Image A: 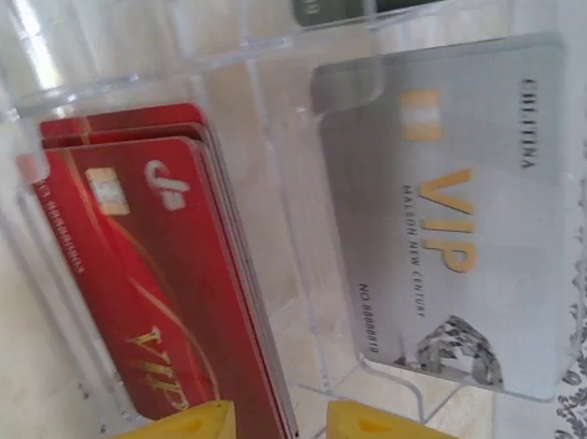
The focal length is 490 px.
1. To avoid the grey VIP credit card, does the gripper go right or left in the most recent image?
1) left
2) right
1) left
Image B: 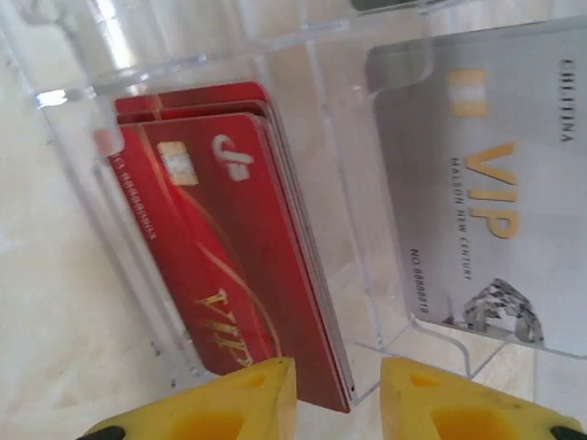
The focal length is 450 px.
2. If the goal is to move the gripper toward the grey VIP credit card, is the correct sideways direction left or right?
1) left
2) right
2) right
